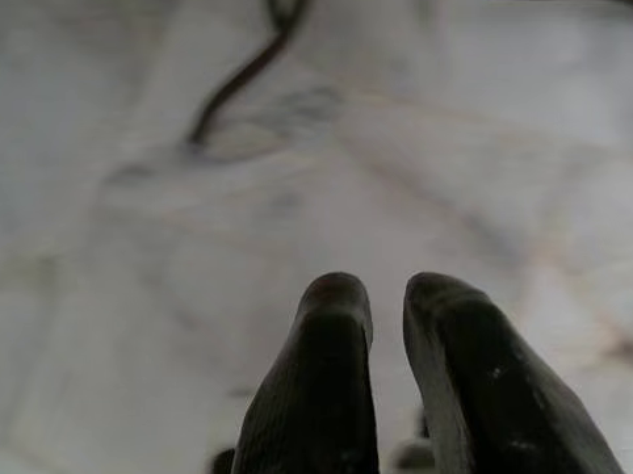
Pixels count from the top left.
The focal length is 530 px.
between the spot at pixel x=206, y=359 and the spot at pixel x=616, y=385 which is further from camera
The spot at pixel x=206, y=359
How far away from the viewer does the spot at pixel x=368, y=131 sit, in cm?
Approx. 80.2 cm
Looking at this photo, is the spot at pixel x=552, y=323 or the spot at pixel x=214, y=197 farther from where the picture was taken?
The spot at pixel x=214, y=197
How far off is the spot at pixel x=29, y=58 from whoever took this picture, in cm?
Approx. 95.3 cm
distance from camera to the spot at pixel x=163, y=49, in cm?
Approx. 88.0 cm
